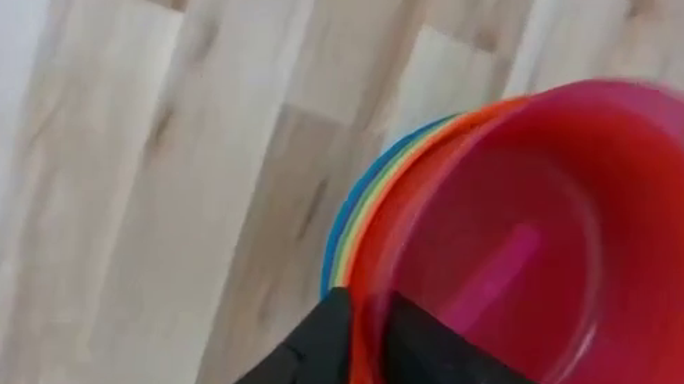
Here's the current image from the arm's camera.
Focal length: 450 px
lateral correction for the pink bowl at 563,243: Right
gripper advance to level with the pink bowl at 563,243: 4.2 centimeters
